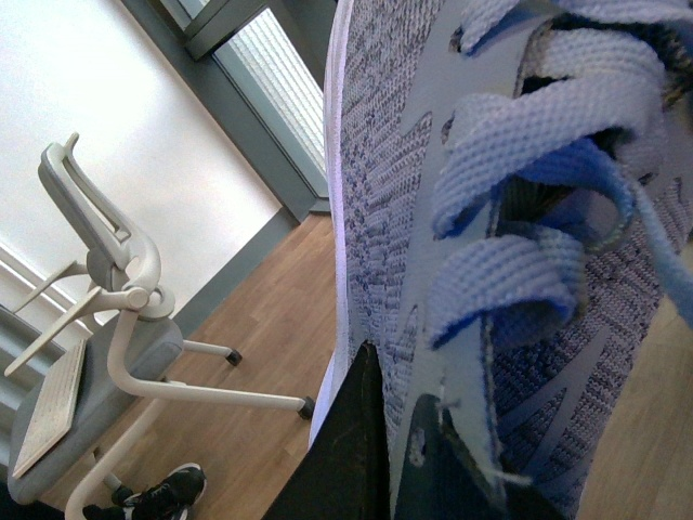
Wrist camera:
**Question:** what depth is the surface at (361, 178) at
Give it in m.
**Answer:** That's 0.100 metres.

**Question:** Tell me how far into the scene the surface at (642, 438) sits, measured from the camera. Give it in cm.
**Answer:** Somewhere near 62.8 centimetres.

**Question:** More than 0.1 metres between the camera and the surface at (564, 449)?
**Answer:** No.

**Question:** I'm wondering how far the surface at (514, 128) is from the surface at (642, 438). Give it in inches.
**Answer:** 29.6 inches or so.

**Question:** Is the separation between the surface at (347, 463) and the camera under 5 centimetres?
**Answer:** No.

